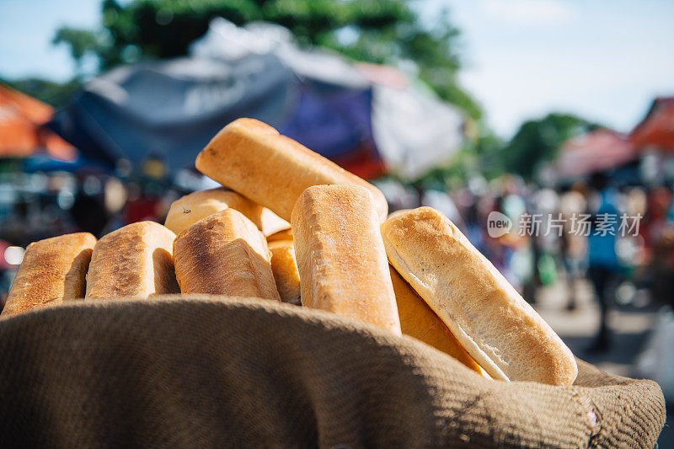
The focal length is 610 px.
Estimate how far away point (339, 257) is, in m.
2.125
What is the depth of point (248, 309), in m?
1.927
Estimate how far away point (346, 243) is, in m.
2.153
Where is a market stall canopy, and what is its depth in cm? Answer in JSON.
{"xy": [270, 96], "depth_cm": 401.8}
